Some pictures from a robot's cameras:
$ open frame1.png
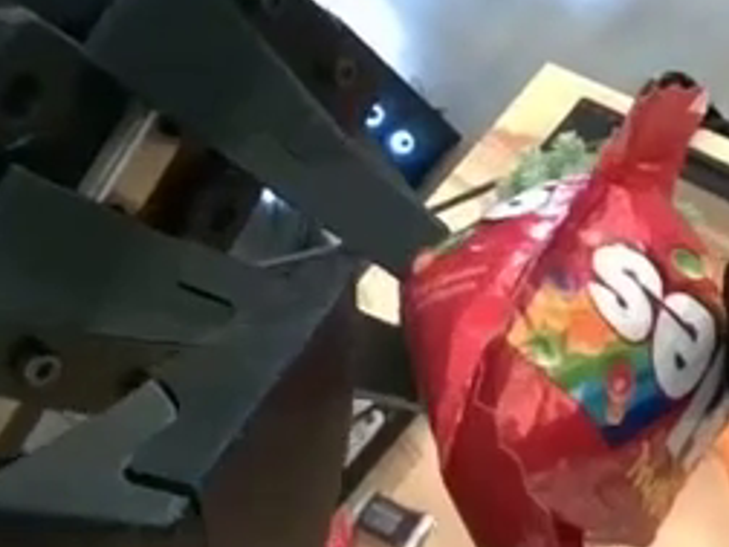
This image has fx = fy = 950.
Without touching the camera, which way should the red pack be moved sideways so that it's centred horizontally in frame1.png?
Left.
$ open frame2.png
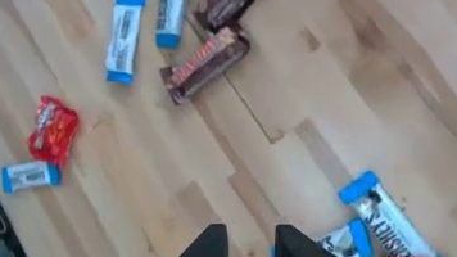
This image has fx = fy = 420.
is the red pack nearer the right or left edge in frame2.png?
Left.
